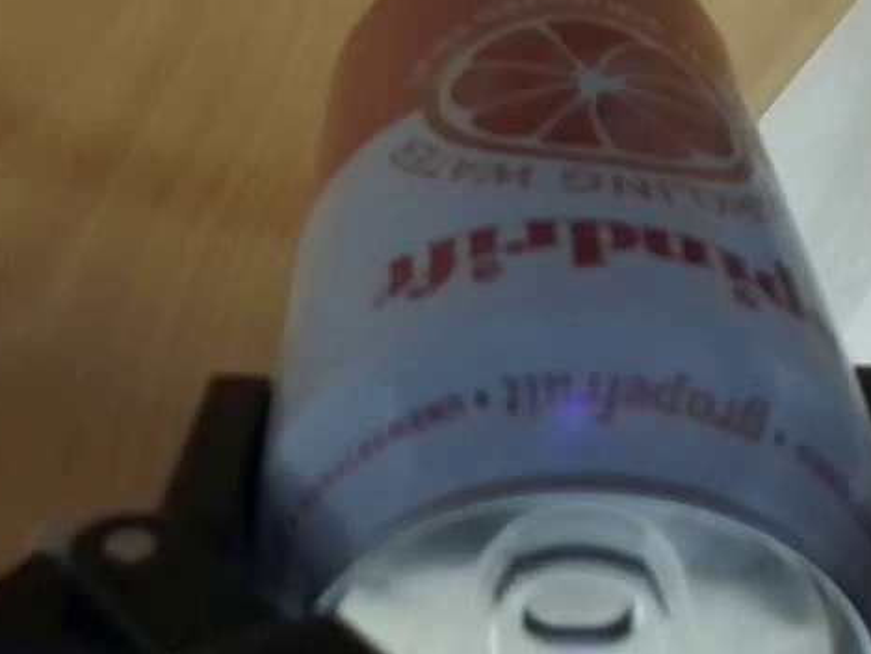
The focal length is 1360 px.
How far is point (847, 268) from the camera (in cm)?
134.5
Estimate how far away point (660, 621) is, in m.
0.127
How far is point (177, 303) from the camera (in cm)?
47.5
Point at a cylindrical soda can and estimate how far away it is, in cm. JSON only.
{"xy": [578, 493], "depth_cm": 11.8}
